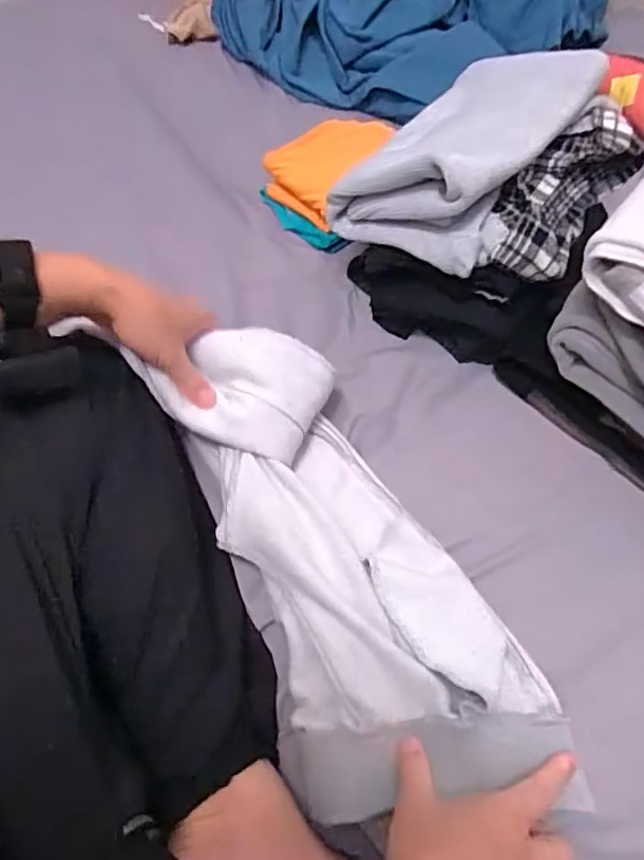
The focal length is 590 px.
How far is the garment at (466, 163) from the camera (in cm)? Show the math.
Opposite edges: (589, 50), (446, 273)
True size: about 27.2 cm
Size in pixels = sqrt((589 - 446)^2 + (273 - 50)^2) = 265 px
Distance = focal length * true size / size in pixels = 590 * 27.2 / 265 = 60.6 cm
